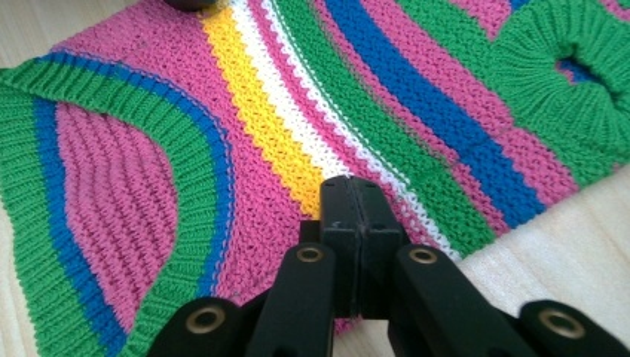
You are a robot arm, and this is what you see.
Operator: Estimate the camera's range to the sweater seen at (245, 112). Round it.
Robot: 13 cm
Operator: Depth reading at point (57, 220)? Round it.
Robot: 12 cm
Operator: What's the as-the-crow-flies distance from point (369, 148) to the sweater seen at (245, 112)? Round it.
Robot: 5 cm
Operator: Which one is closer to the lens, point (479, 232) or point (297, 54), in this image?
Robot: point (479, 232)
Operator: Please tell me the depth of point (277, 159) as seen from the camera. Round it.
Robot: 12 cm
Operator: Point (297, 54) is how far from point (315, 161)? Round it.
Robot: 5 cm
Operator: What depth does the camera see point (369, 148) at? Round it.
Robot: 12 cm
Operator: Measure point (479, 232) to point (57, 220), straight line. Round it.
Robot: 15 cm
